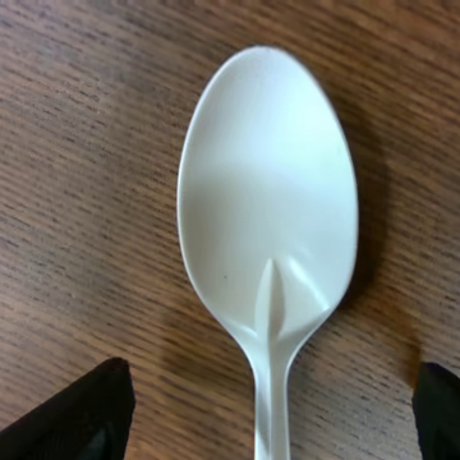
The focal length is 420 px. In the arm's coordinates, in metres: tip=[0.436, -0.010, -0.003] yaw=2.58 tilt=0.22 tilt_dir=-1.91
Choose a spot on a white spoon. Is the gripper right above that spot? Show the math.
White spoon: at (270, 242)
Going straight down, the gripper lands at: (271, 380)
Gap right in the image ≈ -0.001 m
Gap up in the image ≈ 0.033 m
Image right, in the arm's axes = (cos(yaw), sin(yaw)) = (cos(2.58), sin(2.58)) = (-0.846, 0.533)
Image up, in the arm's axes = (-sin(yaw), cos(yaw)) = (-0.533, -0.846)
Move = gap right × image right + gap up × image up = -0.001 × (-0.846, 0.533) + 0.033 × (-0.533, -0.846) = (-0.017, -0.028) m
Goal = tip + move = (0.436, -0.010) + (-0.017, -0.028) = (0.419, -0.038) m
Distance to move = √((-0.017)² + (-0.028)²) = 0.033 m
Lined up (within 0.02 m)? 0.033 ≥ 0.02, so no
